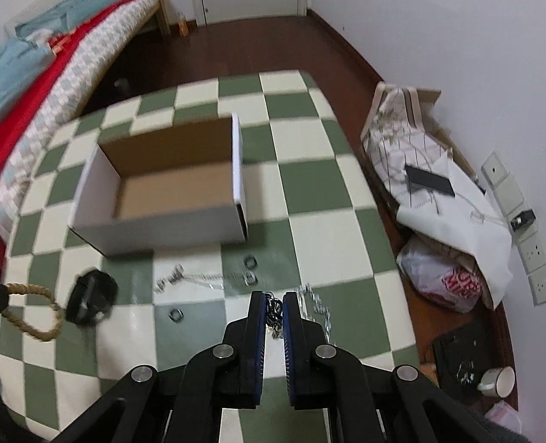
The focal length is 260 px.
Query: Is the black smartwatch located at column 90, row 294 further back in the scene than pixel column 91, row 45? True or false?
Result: false
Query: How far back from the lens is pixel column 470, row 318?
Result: Depth: 60 cm.
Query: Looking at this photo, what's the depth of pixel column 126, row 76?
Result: That's 132 cm.
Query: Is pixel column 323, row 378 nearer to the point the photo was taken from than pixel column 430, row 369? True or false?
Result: true
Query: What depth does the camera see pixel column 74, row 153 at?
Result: Pixel column 74, row 153 sits about 36 cm away.
